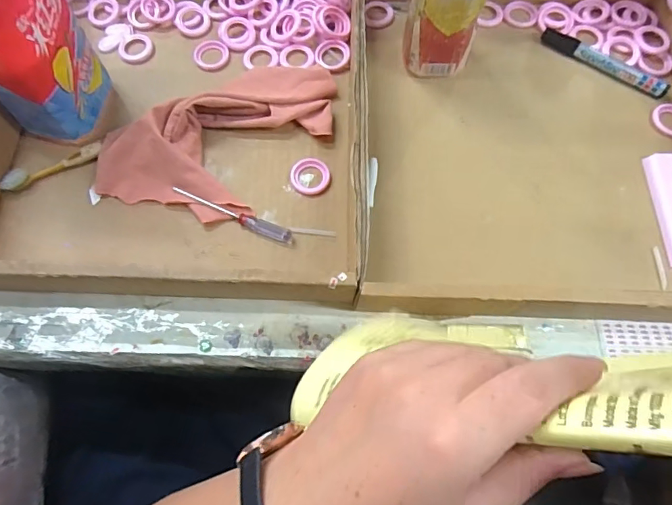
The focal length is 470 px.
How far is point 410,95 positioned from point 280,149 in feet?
0.486

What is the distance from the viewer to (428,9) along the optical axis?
0.423 meters

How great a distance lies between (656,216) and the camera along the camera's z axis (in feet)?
1.490

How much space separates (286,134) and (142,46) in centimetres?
19.7

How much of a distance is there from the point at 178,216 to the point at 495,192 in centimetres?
30.1

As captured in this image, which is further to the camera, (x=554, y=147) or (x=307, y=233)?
(x=554, y=147)

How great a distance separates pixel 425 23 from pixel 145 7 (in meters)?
0.309

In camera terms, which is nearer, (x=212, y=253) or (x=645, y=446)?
(x=645, y=446)

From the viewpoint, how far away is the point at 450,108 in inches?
19.29

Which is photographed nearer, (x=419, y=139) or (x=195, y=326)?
(x=195, y=326)

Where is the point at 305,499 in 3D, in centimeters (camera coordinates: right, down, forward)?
(-1.3, 10.0, 19.4)

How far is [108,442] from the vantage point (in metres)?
0.435

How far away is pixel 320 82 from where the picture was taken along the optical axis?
478 millimetres

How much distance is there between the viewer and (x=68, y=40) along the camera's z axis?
1.284ft

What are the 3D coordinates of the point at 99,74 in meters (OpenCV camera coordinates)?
(-0.229, -0.172, 0.440)

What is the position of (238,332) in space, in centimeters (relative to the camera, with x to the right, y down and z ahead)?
(-8.4, 6.8, 40.2)

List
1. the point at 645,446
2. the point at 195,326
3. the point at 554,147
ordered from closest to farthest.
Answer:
the point at 645,446 → the point at 195,326 → the point at 554,147

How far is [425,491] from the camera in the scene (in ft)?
0.575

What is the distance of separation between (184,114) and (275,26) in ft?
0.506

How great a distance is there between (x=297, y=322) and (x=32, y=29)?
0.311 meters

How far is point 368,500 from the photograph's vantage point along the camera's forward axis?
0.181m

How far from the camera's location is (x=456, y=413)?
0.580 ft

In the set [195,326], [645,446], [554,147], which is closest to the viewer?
[645,446]
